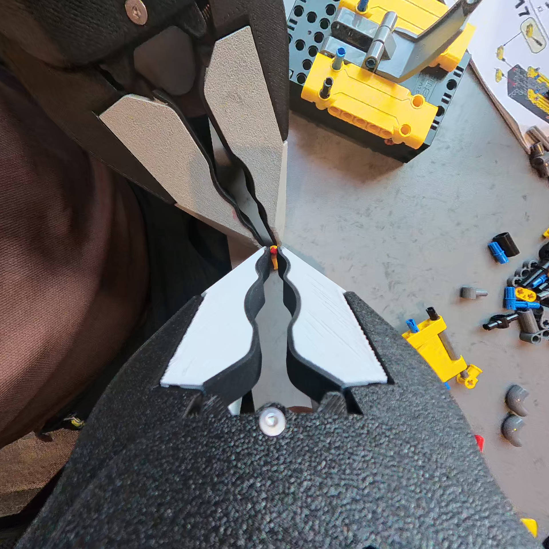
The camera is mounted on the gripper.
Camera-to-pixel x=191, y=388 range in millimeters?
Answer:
63
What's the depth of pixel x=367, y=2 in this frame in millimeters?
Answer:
119
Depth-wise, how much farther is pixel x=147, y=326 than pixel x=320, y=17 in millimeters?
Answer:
115
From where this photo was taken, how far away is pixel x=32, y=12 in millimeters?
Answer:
65
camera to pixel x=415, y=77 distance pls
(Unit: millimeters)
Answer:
132
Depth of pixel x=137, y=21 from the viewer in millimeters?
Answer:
71
